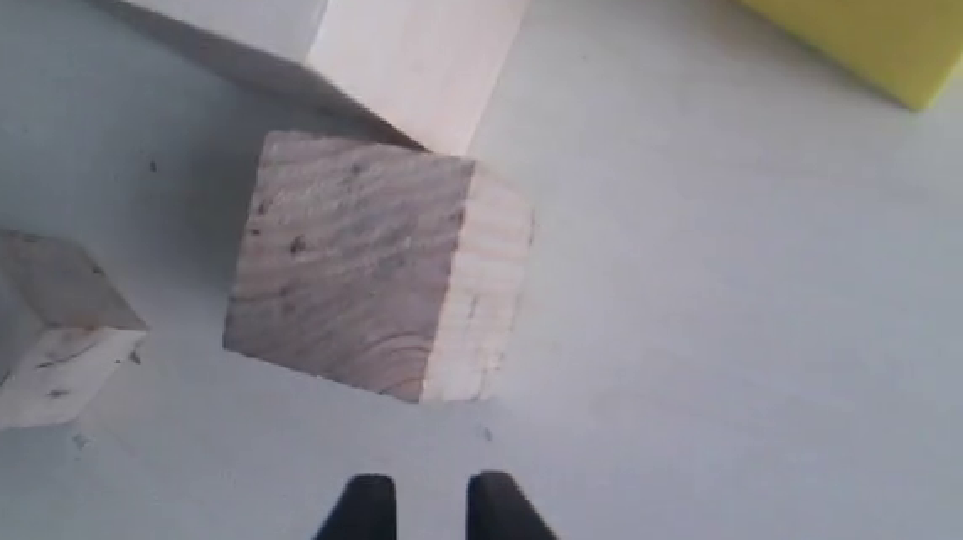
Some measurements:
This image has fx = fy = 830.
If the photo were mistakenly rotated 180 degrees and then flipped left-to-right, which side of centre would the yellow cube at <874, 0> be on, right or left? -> right
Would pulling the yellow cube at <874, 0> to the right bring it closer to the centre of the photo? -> no
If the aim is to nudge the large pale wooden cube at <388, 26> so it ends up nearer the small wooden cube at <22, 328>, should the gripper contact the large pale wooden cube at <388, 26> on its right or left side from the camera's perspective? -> right
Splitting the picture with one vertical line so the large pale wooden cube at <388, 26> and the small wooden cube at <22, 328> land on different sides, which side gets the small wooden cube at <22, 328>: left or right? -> left
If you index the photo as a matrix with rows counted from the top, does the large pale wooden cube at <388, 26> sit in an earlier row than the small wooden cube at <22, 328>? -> yes
